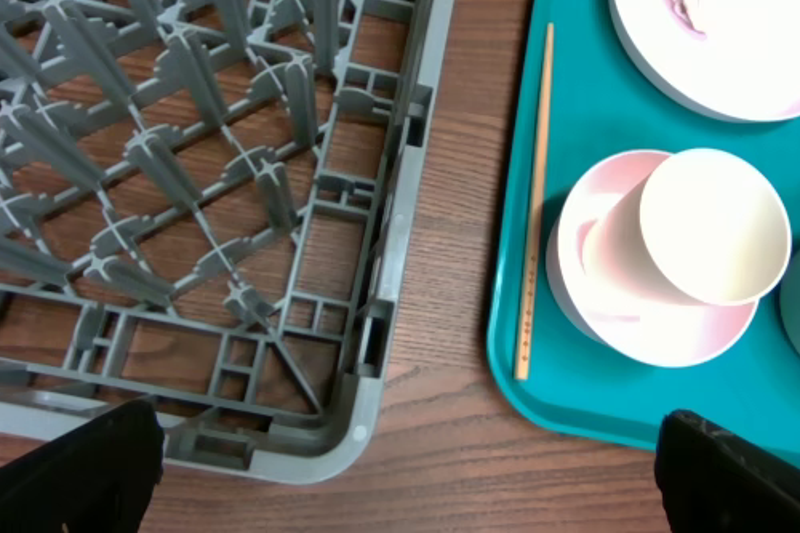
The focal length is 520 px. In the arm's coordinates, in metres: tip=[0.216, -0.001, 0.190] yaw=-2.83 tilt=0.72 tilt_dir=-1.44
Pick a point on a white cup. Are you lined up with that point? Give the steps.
White cup: pixel (688, 244)
Spot straight below the gripper: (365, 404)
Gap right in the picture ≈ 0.148 m
Gap up in the picture ≈ 0.070 m
Picture right, in the arm's axes = (cos(yaw), sin(yaw)) = (cos(-2.83), sin(-2.83)) = (-0.952, -0.307)
Picture up, in the arm's axes = (-sin(yaw), cos(yaw)) = (0.307, -0.952)
Move = gap right × picture right + gap up × picture up = 0.148 × (-0.952, -0.307) + 0.070 × (0.307, -0.952) = (-0.119, -0.112) m
Goal = tip + move = (0.216, -0.001) + (-0.119, -0.112) = (0.097, -0.113) m
Length of the move = √((-0.119)² + (-0.112)²) = 0.163 m
Lined up (within 0.02 m)? 0.163 ≥ 0.02, so no
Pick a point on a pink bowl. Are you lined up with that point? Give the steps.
Pink bowl: pixel (674, 335)
Spot straight below the gripper: (365, 404)
Gap right in the picture ≈ 0.174 m
Gap up in the picture ≈ 0.033 m
Picture right, in the arm's axes = (cos(yaw), sin(yaw)) = (cos(-2.83), sin(-2.83)) = (-0.952, -0.307)
Picture up, in the arm's axes = (-sin(yaw), cos(yaw)) = (0.307, -0.952)
Move = gap right × picture right + gap up × picture up = 0.174 × (-0.952, -0.307) + 0.033 × (0.307, -0.952) = (-0.156, -0.085) m
Goal = tip + move = (0.216, -0.001) + (-0.156, -0.085) = (0.060, -0.086) m
Length of the move = √((-0.156)² + (-0.085)²) = 0.178 m
Lined up (within 0.02 m)? 0.178 ≥ 0.02, so no
